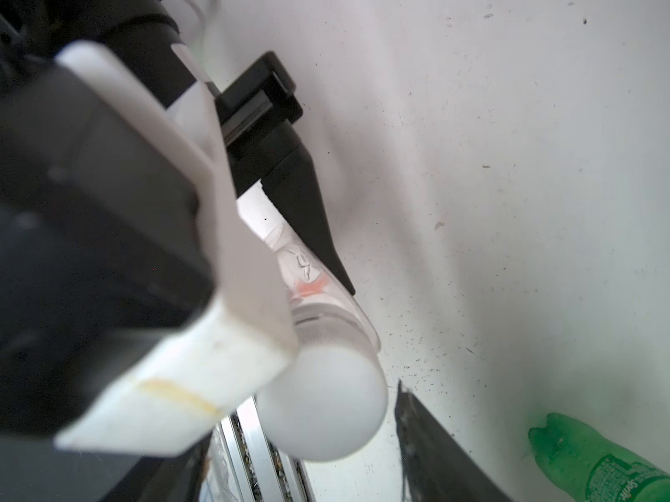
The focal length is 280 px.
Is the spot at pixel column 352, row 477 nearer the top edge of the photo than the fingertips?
no
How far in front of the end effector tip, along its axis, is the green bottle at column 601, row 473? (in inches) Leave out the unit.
2.8
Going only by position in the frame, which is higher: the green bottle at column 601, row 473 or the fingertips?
the fingertips
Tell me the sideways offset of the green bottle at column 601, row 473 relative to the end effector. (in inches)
9.7 right
